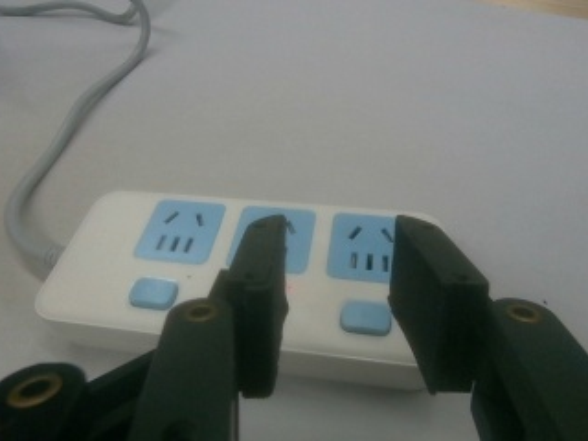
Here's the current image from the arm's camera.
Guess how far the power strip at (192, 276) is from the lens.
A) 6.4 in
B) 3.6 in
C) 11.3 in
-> A) 6.4 in
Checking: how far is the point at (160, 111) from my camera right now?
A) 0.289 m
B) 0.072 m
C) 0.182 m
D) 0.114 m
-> A) 0.289 m
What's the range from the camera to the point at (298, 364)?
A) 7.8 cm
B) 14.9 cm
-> B) 14.9 cm
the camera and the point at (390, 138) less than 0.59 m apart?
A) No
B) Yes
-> B) Yes
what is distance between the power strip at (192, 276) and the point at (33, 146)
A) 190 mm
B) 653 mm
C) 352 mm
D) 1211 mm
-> A) 190 mm
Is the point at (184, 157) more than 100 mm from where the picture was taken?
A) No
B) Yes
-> B) Yes
